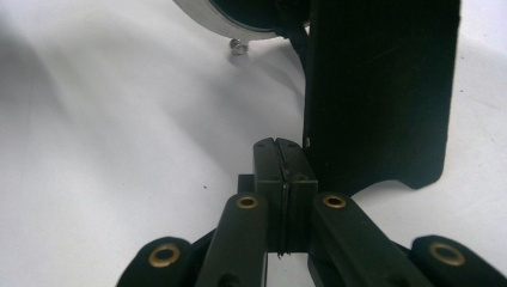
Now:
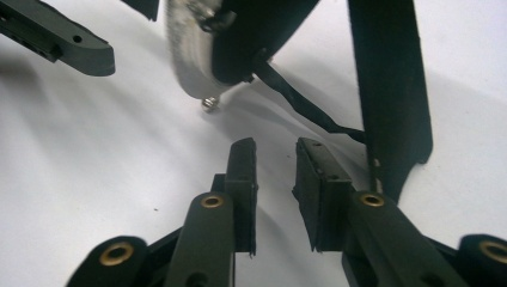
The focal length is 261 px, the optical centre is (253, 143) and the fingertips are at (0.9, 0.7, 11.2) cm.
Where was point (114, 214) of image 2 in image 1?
[162, 192]
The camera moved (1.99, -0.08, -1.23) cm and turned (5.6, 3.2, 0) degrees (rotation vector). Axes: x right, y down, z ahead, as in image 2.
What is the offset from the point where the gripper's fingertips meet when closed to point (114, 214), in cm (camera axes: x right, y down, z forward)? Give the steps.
In image 1: (162, 192)
Lens distortion: small
Corrected for the turn = (162, 192) rotated by (-5.6, -3.2, 0) degrees = (143, 220)
Parallax in x = 143 - 114 = 29 px
Pixels from centre = 143 - 253 = -110 px
Depth = (focal length * move right - pixels from centre * move ahead) / parallax = (261 * 1.99 - (-110) * (-1.23)) / 29 = (519.39 - 135.3) / 29 = 384.09 / 29 = 13.2 cm
Right of the camera = (x - centre x) * depth / focal length = (114 - 253) * 13.2 / 261 = -7.0 cm
Down from the camera = (y - centre y) * depth / focal length = (214 - 143) * 13.2 / 261 = 3.6 cm
From the fingertips = (right, down, depth) - fingertips = (-7.0, 3.6, 13.2) - (0.9, 0.7, 11.2) = (-7.9, 2.9, 2.0) cm
Is that point where the fingertips would close? no
